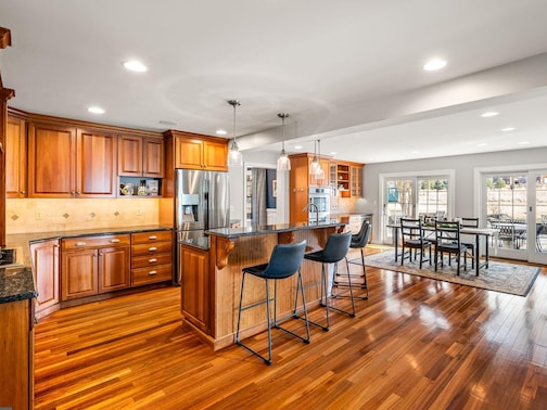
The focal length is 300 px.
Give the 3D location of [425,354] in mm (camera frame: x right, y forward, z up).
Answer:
(1310, 2538, -1275)

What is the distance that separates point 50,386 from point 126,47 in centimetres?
245

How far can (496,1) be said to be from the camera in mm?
1546

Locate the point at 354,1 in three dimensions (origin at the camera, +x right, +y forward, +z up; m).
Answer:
(0.44, 1.59, 1.10)

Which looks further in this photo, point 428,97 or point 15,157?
point 15,157

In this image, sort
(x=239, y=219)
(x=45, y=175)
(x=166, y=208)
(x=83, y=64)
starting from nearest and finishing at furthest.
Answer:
(x=83, y=64)
(x=45, y=175)
(x=166, y=208)
(x=239, y=219)

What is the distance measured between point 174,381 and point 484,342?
8.93 ft

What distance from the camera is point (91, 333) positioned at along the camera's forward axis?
3035mm

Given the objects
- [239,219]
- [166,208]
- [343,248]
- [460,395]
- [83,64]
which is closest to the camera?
[460,395]

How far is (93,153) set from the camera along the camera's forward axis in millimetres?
4220

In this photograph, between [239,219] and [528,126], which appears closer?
[528,126]

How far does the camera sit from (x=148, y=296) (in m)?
4.13

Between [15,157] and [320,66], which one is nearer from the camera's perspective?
[320,66]

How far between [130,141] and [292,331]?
3520 millimetres

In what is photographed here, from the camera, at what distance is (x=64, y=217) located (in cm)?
425

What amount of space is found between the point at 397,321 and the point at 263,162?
169 inches

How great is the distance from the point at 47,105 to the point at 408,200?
7.78 m

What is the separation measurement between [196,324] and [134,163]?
8.98ft

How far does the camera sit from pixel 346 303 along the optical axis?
3760mm

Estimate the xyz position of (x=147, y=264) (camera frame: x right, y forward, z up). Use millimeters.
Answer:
(-1777, 4327, -833)

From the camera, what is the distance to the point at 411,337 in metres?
2.83

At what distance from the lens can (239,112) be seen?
141 inches

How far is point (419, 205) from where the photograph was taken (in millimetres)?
7795
